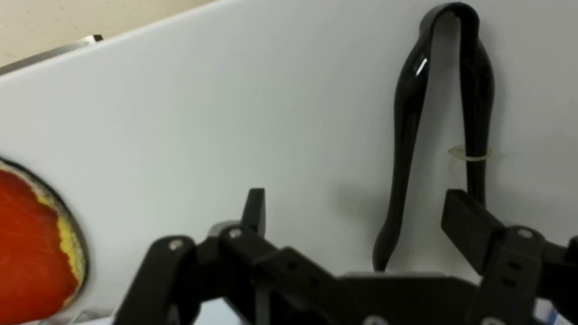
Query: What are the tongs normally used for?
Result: They're normally used for gripping and picking up or serving food.
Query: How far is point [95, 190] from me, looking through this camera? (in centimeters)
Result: 21
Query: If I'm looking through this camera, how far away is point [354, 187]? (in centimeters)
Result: 20
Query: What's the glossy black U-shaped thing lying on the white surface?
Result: It's a pair of black tongs.
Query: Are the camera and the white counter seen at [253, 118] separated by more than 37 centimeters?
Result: no
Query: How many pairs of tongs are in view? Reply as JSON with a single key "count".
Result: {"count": 1}
